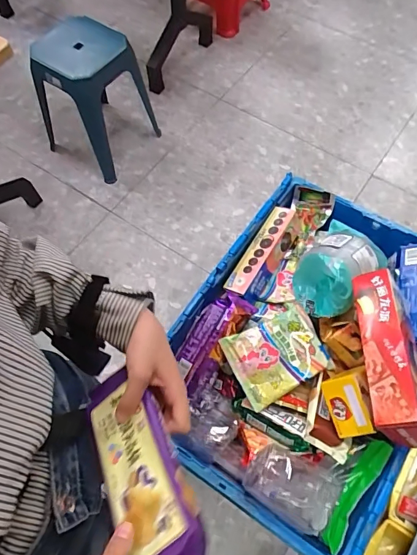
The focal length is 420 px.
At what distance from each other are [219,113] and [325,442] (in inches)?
62.16

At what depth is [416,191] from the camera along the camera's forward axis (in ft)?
5.549

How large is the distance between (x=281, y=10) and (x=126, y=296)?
2.189 meters

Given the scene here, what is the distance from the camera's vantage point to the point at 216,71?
1939 millimetres

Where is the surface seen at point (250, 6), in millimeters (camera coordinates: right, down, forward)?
(204, -1320, 2052)

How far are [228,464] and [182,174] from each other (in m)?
1.229

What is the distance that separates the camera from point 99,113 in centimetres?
142.7

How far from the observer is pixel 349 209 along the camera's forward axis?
2.762 feet

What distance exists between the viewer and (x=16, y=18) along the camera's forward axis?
2.025 m

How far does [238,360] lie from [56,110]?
62.22 inches

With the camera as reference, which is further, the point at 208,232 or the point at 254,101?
the point at 254,101

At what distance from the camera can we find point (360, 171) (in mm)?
1722

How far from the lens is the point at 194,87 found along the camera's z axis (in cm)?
190.1

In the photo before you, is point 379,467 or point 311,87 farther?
point 311,87

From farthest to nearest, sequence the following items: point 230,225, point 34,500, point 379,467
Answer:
point 230,225, point 379,467, point 34,500

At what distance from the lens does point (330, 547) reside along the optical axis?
1.943 ft

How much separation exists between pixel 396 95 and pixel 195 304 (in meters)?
1.643

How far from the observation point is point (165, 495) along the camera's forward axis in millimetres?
380

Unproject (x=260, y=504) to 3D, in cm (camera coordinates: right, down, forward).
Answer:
(7.6, 33.2, 61.6)

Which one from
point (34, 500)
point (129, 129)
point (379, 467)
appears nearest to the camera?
point (34, 500)

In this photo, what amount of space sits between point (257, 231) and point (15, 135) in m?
1.507

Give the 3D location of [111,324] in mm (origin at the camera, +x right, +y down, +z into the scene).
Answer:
(-109, 53, 473)

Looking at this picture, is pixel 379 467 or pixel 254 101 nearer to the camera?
pixel 379 467
